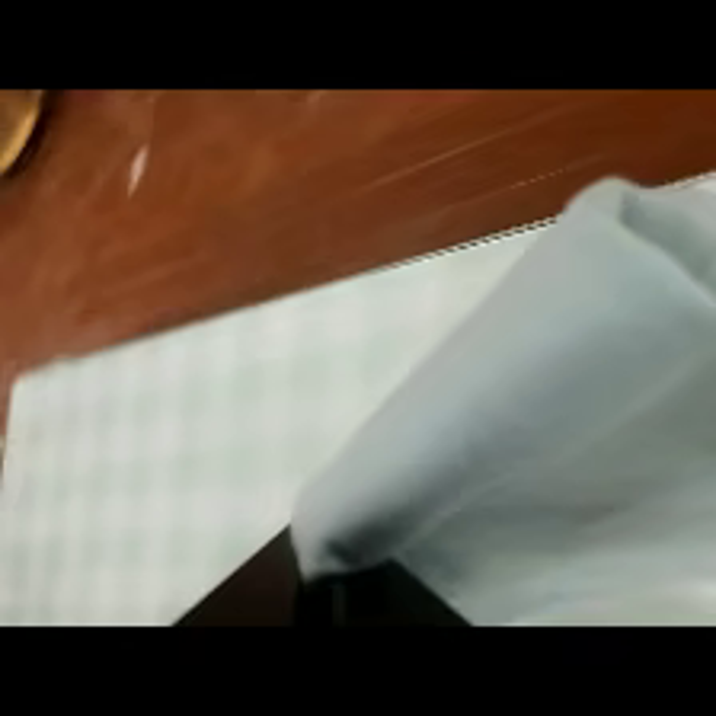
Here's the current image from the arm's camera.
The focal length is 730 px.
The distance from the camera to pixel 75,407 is 94 cm.
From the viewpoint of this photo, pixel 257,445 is 72 cm away.
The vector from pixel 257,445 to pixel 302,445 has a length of 6 cm.
